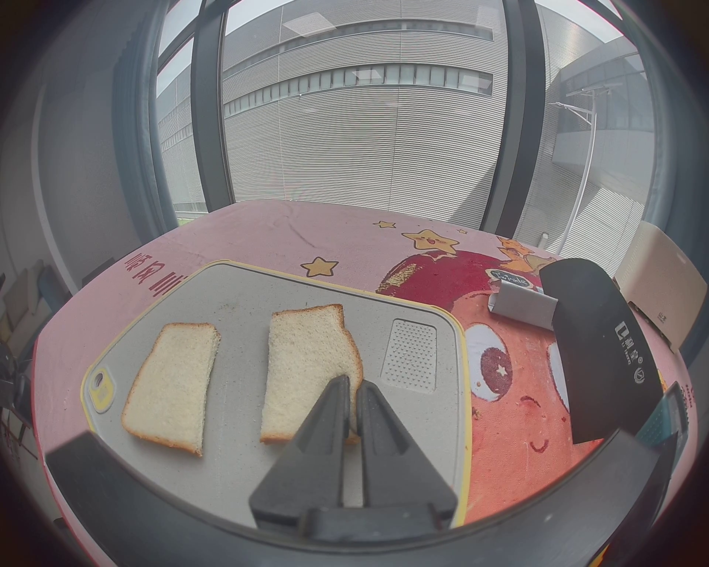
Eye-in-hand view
In camera coordinates, the tan crust at (358, 363) has a depth of 9.3 centimeters.
The distance between the lens and the surface at (509, 401) is 8.4 centimeters.
The distance from the camera to the surface at (515, 170) exceeds that to the surface at (331, 379) by 30.6 centimeters.
Measured from the camera, the surface at (489, 195) is 58.2 centimeters away.
Measured from the camera, the surface at (490, 129) is 45.8 centimeters away.
From the camera's viewpoint, the farther of the surface at (320, 195) and the surface at (471, 340) is the surface at (320, 195).
The distance of the tan crust at (358, 363) from the surface at (489, 195) is about 78.9 centimeters.
